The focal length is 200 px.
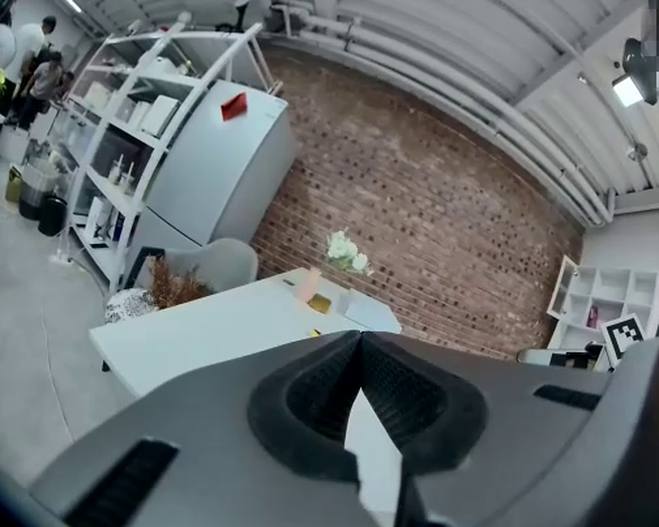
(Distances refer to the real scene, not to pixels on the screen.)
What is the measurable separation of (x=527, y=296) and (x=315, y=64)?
3234mm

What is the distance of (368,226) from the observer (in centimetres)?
149.4

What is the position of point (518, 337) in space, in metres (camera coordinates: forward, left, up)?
(1.505, -1.936, -0.871)

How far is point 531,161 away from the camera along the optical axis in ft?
3.868

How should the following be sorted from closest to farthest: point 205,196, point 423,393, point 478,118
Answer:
point 423,393 → point 205,196 → point 478,118

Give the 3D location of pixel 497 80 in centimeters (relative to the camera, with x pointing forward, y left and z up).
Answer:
(91.4, -148.3, 162.8)

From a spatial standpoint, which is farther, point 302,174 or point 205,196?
point 302,174

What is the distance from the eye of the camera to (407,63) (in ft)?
3.437

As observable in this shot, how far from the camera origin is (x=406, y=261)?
150.3cm

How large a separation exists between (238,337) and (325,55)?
2.375m

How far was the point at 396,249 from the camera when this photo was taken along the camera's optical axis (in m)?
1.498

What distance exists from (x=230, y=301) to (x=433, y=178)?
5.483ft

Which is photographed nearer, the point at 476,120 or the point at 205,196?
the point at 205,196

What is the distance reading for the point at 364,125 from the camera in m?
1.408

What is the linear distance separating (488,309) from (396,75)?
7.571 ft

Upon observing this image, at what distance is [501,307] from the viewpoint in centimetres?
148.9

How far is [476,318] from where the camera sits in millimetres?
1513

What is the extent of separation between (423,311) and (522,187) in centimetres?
166.7

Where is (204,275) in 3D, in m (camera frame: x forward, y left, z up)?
(0.923, 0.618, -0.074)

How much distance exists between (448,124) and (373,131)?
75.6 centimetres

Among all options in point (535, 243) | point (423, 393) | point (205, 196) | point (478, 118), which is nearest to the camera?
point (423, 393)

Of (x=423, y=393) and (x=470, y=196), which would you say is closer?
(x=423, y=393)

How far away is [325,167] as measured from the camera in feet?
4.811
